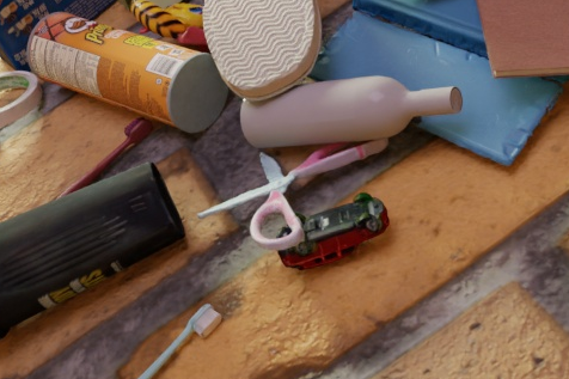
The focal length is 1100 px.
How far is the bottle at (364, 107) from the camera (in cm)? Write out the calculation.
Edge pixels: (240, 123), (462, 99)
Physical size across the line of sight ~ 18.5 cm
Size in pixels = sqrt((462 - 240)**2 + (123 - 99)**2) = 223 px
Depth = focal length * physical size / size in pixels = 1100 * 18.5 / 223 = 91.3 cm
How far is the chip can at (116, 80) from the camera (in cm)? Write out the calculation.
Edge pixels: (31, 32), (226, 104)
Physical size across the line of sight ~ 20.3 cm
Size in pixels = sqrt((226 - 31)**2 + (104 - 32)**2) = 208 px
Depth = focal length * physical size / size in pixels = 1100 * 20.3 / 208 = 107.4 cm
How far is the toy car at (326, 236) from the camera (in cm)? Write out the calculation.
Edge pixels: (278, 253), (387, 213)
Physical size across the line of sight ~ 9.0 cm
Size in pixels = sqrt((387 - 278)**2 + (253 - 213)**2) = 116 px
Depth = focal length * physical size / size in pixels = 1100 * 9.0 / 116 = 85.3 cm
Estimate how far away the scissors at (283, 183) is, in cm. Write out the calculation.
Edge pixels: (197, 216), (387, 140)
Physical size across the line of sight ~ 16.6 cm
Size in pixels = sqrt((387 - 197)**2 + (216 - 140)**2) = 205 px
Depth = focal length * physical size / size in pixels = 1100 * 16.6 / 205 = 89.1 cm
